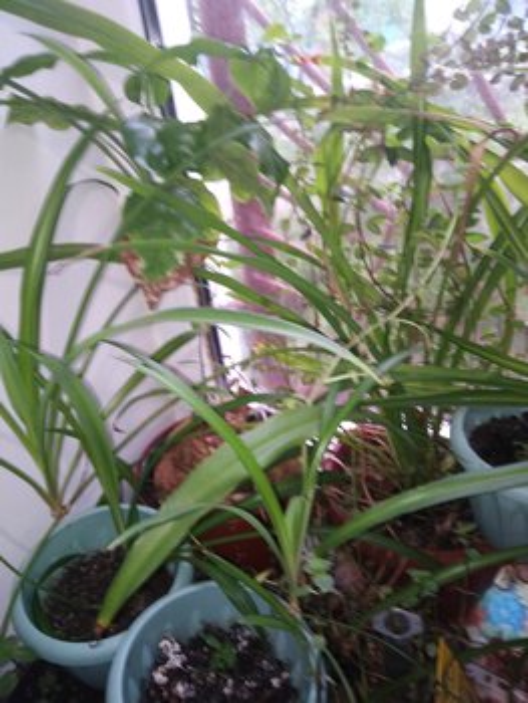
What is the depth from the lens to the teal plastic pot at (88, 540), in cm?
57.1
